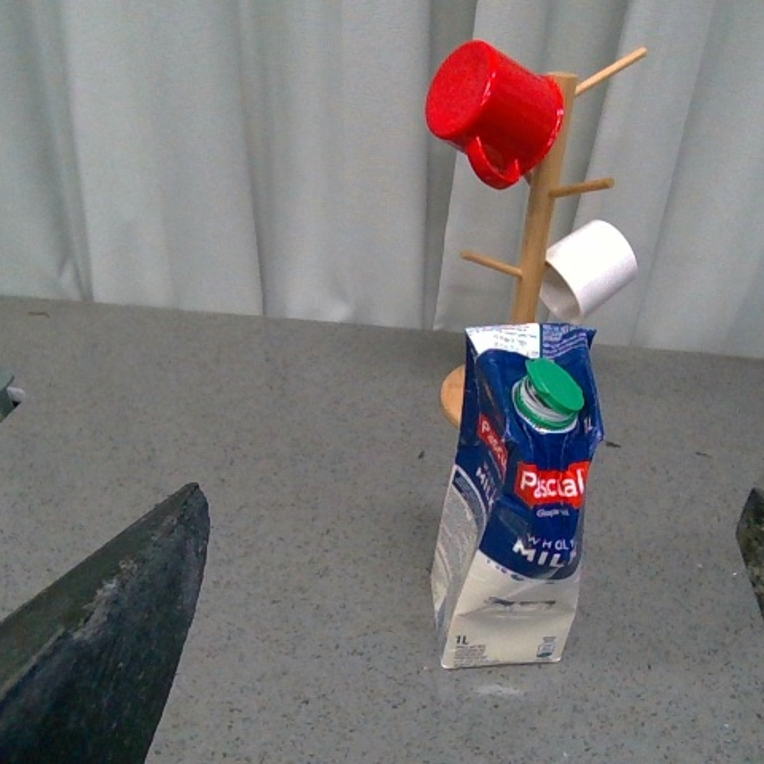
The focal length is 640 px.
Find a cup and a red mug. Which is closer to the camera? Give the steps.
Cup: pixel (592, 263), depth ≈ 52.2 cm
Red mug: pixel (491, 107), depth ≈ 40.4 cm
Depths: 40.4 < 52.2
Closer to the camera: red mug
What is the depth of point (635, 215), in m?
0.631
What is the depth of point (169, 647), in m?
0.087
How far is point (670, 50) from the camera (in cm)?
54.8
